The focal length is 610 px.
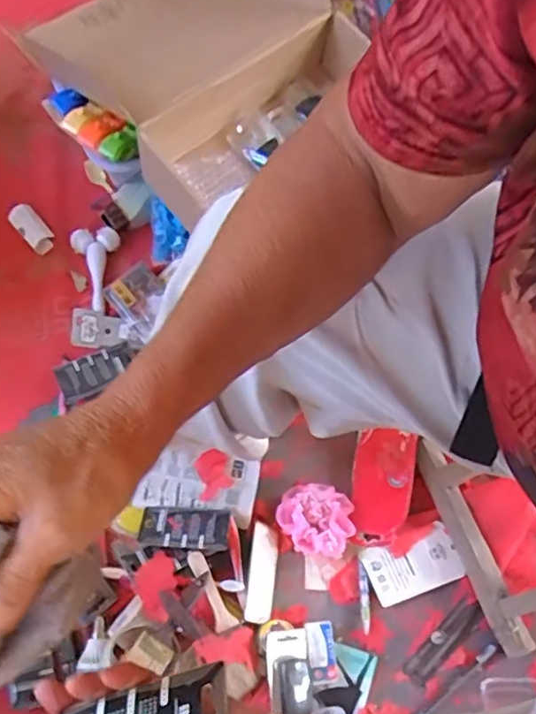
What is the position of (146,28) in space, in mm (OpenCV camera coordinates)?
(-187, -459, 1049)

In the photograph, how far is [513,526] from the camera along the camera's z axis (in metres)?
0.746

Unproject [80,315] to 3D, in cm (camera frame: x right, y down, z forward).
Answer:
(-26.2, -4.3, 87.0)

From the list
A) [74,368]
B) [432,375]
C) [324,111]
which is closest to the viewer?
[324,111]

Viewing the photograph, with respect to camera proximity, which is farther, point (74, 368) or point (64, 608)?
point (74, 368)

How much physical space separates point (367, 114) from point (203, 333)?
0.405 feet

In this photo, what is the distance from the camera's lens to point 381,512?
74.8cm

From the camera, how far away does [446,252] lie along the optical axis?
393 millimetres

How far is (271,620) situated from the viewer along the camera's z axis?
0.673 metres

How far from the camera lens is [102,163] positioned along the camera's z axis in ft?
2.981

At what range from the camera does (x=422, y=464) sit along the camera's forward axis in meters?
0.784

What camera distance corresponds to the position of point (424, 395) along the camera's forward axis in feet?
1.375

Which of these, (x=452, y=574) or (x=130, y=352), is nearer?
(x=452, y=574)

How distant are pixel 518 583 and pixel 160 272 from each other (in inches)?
24.86

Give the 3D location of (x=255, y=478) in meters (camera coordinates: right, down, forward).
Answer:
(-0.016, 0.153, 0.711)

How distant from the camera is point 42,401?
828 millimetres

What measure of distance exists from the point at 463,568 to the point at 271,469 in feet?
0.878

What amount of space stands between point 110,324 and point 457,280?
0.578 m

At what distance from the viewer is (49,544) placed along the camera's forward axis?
22.7cm

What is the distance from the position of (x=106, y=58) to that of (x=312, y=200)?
2.692 feet

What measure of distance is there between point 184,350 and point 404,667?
0.577 meters

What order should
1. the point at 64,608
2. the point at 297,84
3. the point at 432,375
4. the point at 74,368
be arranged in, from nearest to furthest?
the point at 64,608
the point at 432,375
the point at 74,368
the point at 297,84

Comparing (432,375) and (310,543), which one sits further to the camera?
(310,543)
